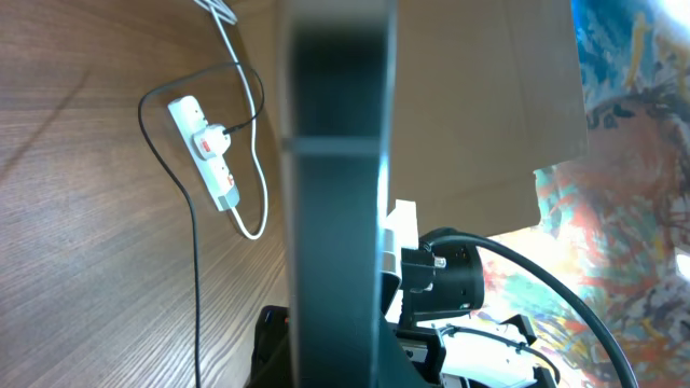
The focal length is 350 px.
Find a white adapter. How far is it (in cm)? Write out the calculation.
Location: (207, 141)
Edge pixels: (185, 96), (237, 202)
Apparent size = √((237 - 185)² + (202 - 96)²) = 118 px
Real size ≈ 20.6 cm
Depth = focal length × real size / apparent size = 350 × 20.6 / 118 = 61.1 cm
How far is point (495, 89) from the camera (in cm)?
87.8
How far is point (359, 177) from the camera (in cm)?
5.2
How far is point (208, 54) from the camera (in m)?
0.72
